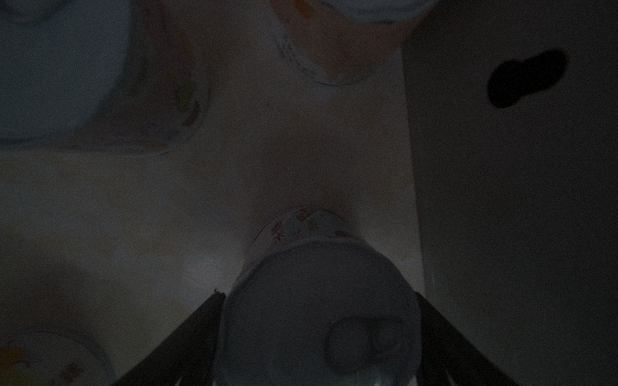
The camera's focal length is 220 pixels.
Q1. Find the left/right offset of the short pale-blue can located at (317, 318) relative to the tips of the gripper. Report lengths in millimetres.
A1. 2mm to the right

